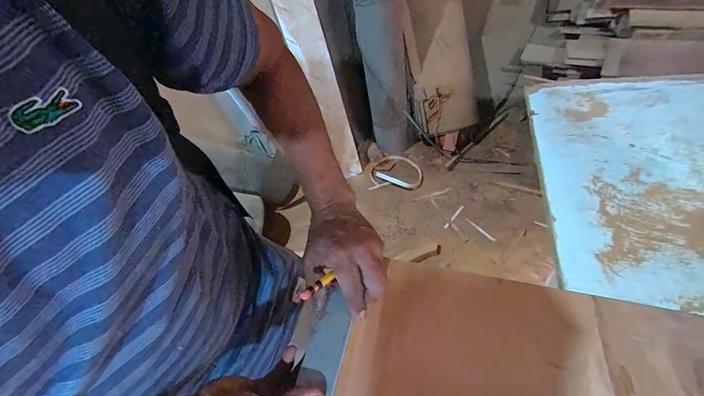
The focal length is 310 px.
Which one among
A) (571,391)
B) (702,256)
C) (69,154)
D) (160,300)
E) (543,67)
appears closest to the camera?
(69,154)

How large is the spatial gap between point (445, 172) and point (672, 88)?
99.3 cm

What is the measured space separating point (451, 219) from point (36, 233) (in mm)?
1430

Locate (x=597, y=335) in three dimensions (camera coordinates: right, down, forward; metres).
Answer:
(0.249, 0.140, 0.312)

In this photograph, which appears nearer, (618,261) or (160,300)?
(160,300)

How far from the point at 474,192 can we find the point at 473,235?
9.64 inches

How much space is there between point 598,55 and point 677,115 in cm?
82.6

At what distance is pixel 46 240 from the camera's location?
175mm

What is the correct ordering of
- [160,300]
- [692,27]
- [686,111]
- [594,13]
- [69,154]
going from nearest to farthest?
1. [69,154]
2. [160,300]
3. [686,111]
4. [692,27]
5. [594,13]

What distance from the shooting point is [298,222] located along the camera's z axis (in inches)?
56.89

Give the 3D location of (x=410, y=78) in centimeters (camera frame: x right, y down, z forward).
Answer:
(30.7, -62.5, 159.9)

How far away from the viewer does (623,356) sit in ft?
0.99

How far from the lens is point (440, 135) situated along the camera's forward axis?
1.61 m

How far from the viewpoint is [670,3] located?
3.634 ft

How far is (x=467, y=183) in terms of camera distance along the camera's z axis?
5.054ft

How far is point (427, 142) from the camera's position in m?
1.65

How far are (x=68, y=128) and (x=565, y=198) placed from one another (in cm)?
61.8

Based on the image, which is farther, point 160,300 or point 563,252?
point 563,252

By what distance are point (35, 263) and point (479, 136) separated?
1.65 m

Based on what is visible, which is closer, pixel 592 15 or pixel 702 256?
pixel 702 256

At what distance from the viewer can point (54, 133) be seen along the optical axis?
0.531 ft

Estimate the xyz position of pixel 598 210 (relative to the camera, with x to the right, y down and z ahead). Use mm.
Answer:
(385, 19, 480)

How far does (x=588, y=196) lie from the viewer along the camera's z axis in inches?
19.67
